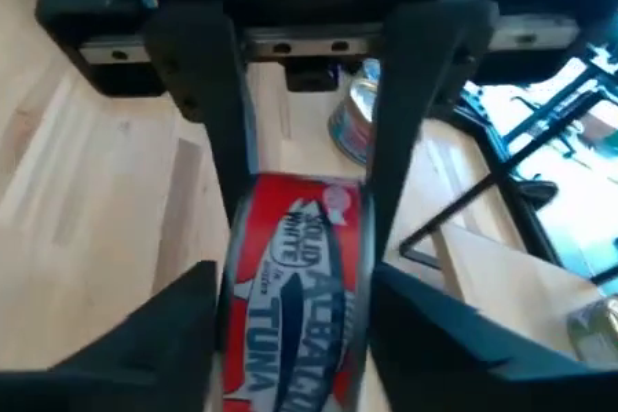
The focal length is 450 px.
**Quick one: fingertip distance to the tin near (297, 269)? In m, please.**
Around 0.02m to the tin near (297, 269).

